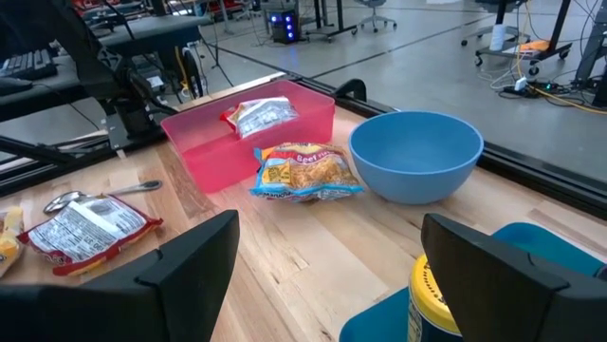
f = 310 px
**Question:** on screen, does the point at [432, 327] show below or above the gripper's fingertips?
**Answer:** below

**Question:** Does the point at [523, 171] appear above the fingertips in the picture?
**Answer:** yes

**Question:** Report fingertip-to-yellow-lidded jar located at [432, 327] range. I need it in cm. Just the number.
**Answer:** 10.0

